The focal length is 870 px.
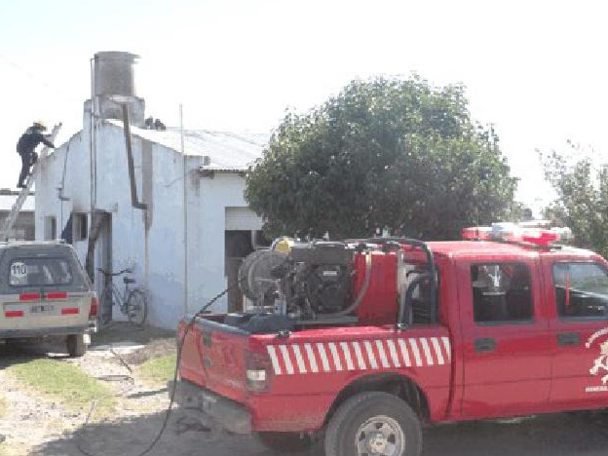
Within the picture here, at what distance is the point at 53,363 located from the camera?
1228 cm

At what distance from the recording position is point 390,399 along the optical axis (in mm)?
6363

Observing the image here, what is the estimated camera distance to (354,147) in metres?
9.90

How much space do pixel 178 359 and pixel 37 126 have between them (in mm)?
14285

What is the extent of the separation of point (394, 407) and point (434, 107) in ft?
15.8

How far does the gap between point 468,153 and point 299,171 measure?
1970 mm

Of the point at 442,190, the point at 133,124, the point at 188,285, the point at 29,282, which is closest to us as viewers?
the point at 442,190

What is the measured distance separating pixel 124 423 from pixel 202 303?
7.15 m

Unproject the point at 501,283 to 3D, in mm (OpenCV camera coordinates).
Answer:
(1600, 447, 7007)

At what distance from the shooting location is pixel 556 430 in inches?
320

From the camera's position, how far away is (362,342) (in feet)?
20.8

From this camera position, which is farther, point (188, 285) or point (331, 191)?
point (188, 285)

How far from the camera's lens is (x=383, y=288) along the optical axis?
7.06 meters

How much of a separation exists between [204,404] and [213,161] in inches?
401

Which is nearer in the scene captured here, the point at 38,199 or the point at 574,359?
the point at 574,359

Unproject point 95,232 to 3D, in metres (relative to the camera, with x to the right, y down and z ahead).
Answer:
(-4.58, 0.10, 19.14)

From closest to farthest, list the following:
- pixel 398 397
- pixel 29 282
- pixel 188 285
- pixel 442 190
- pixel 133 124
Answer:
pixel 398 397 → pixel 442 190 → pixel 29 282 → pixel 188 285 → pixel 133 124

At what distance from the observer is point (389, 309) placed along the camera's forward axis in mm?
7071

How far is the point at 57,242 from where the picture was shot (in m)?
13.3

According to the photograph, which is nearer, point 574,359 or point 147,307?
point 574,359

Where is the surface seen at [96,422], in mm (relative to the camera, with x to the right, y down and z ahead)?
(-2041, 1917, 8618)

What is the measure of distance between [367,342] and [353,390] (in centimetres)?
40

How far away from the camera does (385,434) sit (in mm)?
6389
